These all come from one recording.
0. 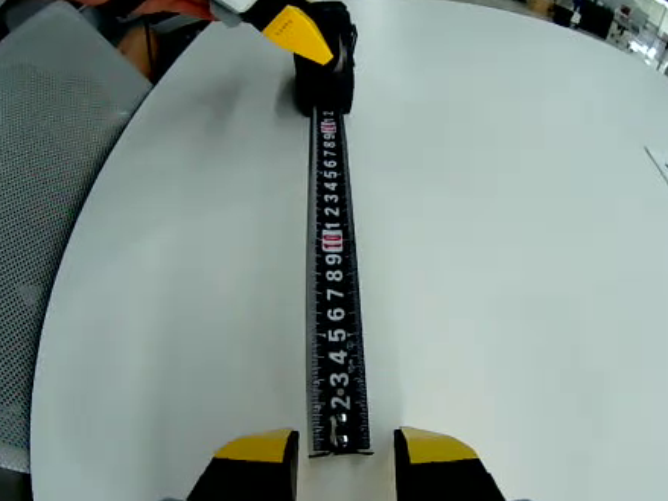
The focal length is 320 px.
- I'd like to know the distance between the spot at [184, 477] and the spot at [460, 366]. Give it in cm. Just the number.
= 14.4
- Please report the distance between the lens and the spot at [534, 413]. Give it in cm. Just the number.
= 11.8
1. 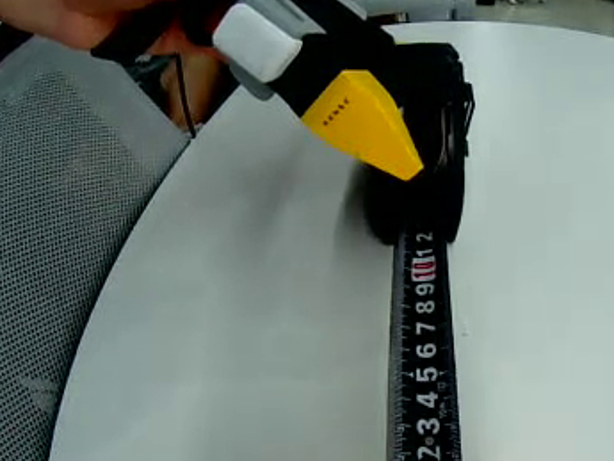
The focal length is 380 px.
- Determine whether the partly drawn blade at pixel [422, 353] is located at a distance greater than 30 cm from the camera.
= nope
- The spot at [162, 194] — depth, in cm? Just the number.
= 29.4
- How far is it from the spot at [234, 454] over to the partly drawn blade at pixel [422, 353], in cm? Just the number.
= 8.8
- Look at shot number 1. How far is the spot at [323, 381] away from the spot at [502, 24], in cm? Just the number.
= 50.9
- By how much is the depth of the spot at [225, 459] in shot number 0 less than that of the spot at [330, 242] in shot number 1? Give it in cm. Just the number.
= 12.4
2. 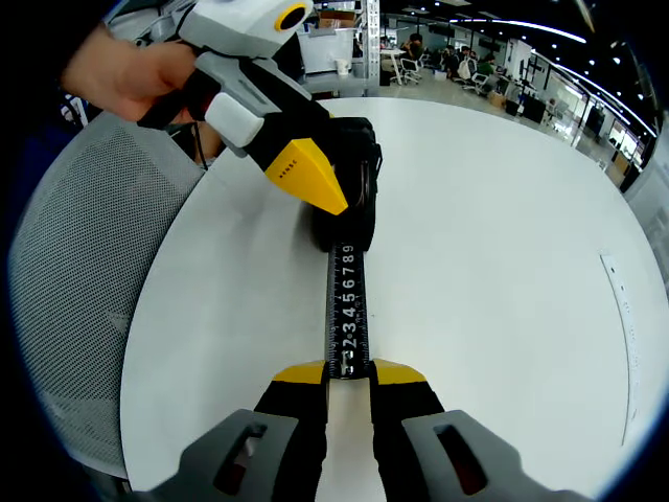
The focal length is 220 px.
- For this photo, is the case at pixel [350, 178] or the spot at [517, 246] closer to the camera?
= case at pixel [350, 178]
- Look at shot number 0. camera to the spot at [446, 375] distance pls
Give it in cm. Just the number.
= 13.4
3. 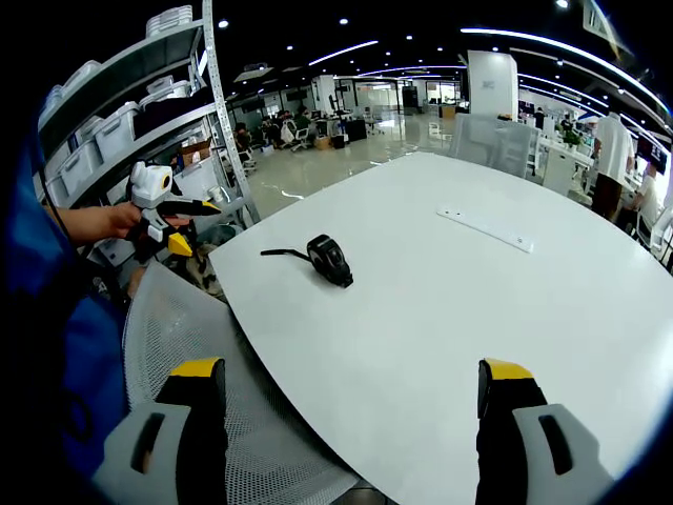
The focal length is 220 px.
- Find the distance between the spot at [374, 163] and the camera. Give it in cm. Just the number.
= 338.0
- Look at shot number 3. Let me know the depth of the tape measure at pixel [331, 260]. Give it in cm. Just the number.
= 42.3
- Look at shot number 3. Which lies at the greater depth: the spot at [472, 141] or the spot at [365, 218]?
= spot at [472, 141]
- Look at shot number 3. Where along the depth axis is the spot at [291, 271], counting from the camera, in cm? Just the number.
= 49.9
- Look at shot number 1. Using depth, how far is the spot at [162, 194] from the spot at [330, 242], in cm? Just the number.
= 16.8
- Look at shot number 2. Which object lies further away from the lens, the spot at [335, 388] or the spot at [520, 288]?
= spot at [520, 288]
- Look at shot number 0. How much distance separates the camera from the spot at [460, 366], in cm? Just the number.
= 13.6
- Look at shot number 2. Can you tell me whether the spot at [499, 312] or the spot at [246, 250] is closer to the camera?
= spot at [499, 312]
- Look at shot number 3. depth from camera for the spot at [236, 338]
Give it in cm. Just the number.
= 38.5
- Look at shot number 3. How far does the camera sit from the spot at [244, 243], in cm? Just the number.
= 63.5
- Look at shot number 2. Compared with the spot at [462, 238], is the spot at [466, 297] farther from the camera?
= nope
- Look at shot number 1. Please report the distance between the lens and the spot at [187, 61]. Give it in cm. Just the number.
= 92.4
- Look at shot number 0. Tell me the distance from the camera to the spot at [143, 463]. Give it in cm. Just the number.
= 11.8
